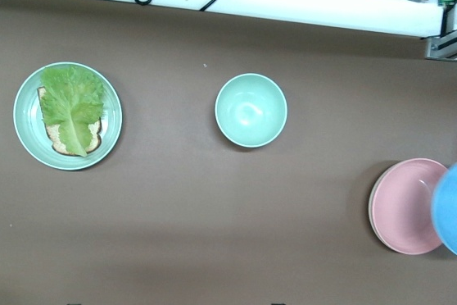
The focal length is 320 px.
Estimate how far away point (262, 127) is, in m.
0.620
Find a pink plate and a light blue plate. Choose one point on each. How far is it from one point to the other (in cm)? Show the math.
Pink plate: at (400, 207), depth ≈ 65.9 cm
Light blue plate: at (29, 128), depth ≈ 60.0 cm
Difference in the image plane ≈ 75.9 cm
Depth difference = 65.9 - 60.0 = 5.9 cm
Straight-line distance = √(difference in the image plane² + depth difference²) = √(75.9² + 5.9²) = 76.1 cm
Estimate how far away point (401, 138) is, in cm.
65.9
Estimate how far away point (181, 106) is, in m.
0.628
